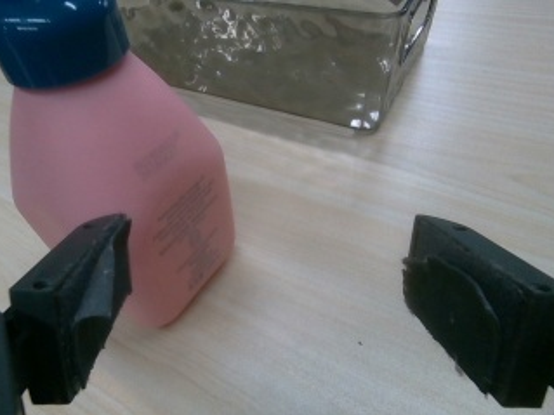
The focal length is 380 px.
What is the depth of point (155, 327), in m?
0.166
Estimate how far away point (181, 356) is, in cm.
16.2
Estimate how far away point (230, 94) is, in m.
0.286
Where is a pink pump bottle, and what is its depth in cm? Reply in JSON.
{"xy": [117, 151], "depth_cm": 11.4}
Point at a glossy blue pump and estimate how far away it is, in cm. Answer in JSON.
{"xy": [58, 39], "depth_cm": 9.6}
